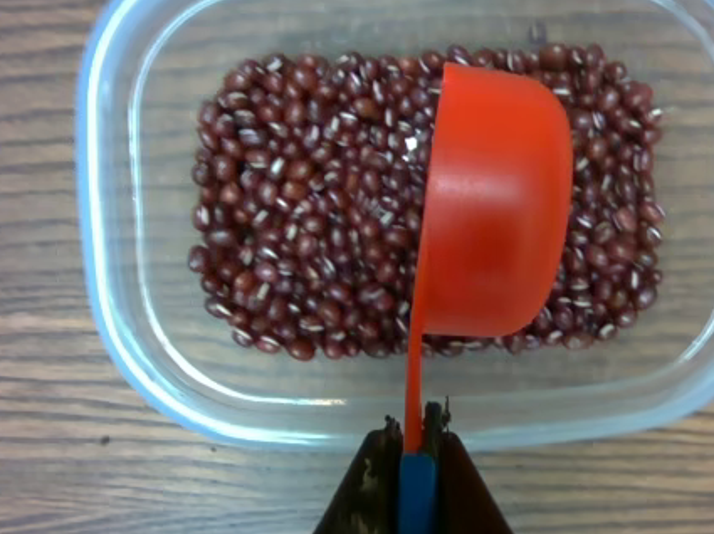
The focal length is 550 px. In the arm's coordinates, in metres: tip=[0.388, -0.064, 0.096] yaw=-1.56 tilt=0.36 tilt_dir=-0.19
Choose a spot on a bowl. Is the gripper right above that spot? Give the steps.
Bowl: at (202, 15)
Going straight down, the gripper lands at: (410, 358)
Offset right in the picture ≈ -0.071 m
Offset up in the picture ≈ 0.111 m
Picture right, in the arm's axes = (cos(yaw), sin(yaw)) = (cos(-1.56), sin(-1.56)) = (0.011, -1.000)
Picture up, in the arm's axes = (-sin(yaw), cos(yaw)) = (1.000, 0.011)
Move = offset right × picture right + offset up × picture up = -0.071 × (0.011, -1.000) + 0.111 × (1.000, 0.011) = (0.110, 0.072) m
Goal = tip + move = (0.388, -0.064) + (0.110, 0.072) = (0.498, 0.008) m
Distance to move = √(0.110² + 0.072²) = 0.131 m
Lined up (within 0.02 m)? 0.131 ≥ 0.02, so no
